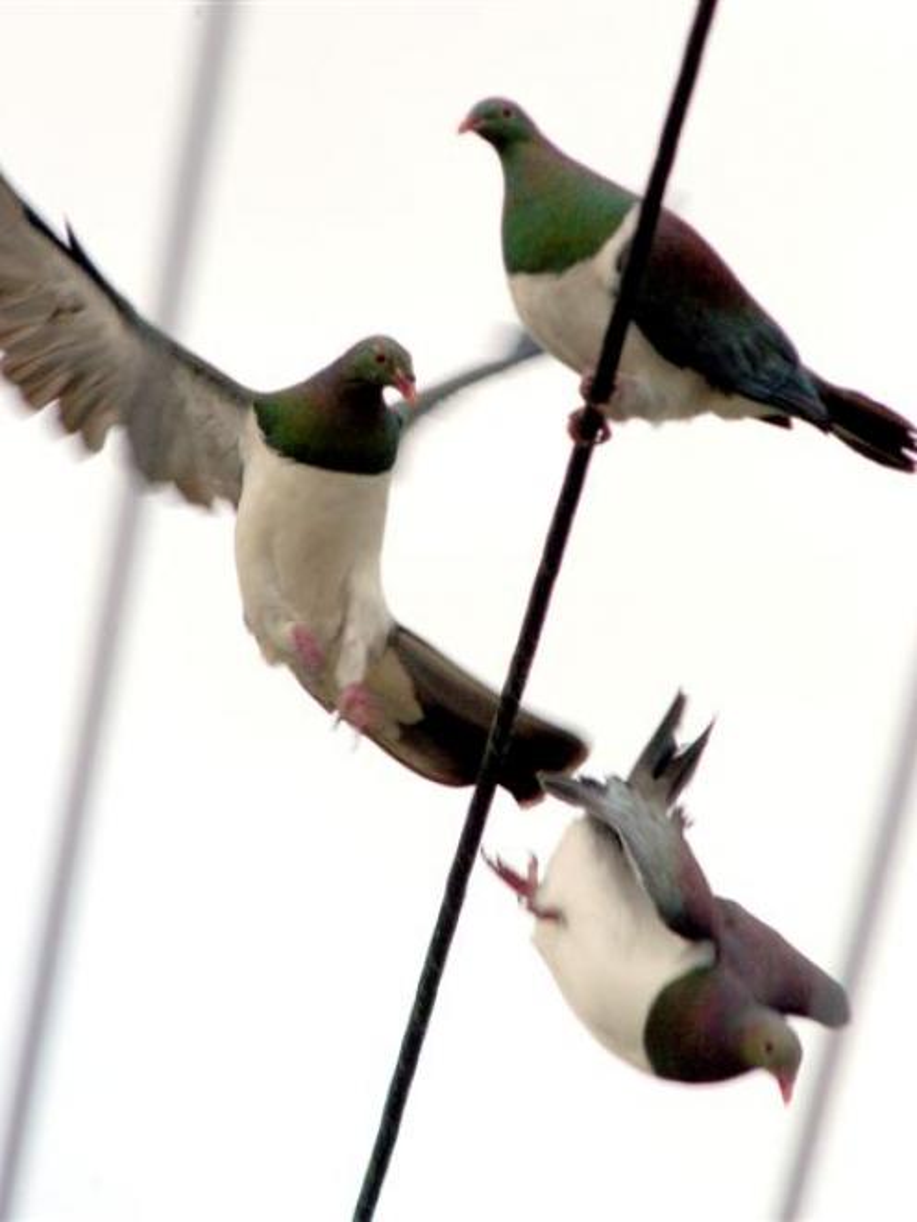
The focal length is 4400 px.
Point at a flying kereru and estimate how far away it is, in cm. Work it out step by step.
Position in the image: (664, 936)
Endpoints: (561, 777), (786, 1099)
Span in the image = √((786 - 561)² + (1099 - 777)²) = 393 px
True span ≈ 33.0 cm
Distance = focal length · true span / span in the image = 4400 · 33.0 / 393 = 369.5 cm
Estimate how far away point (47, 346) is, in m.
3.771
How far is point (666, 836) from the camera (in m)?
3.708
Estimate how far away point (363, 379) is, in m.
3.620
